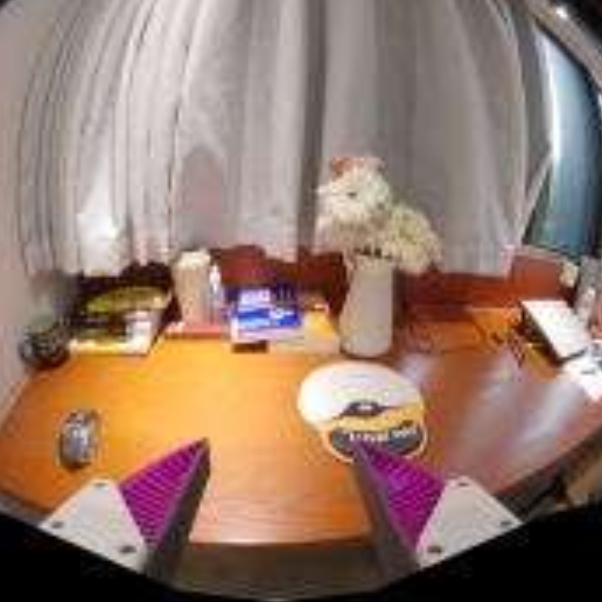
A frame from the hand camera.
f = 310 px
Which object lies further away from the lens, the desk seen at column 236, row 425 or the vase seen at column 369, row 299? the vase
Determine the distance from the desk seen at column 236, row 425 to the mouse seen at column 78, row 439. 10.3 inches
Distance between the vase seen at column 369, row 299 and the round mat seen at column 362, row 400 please 7.9 inches
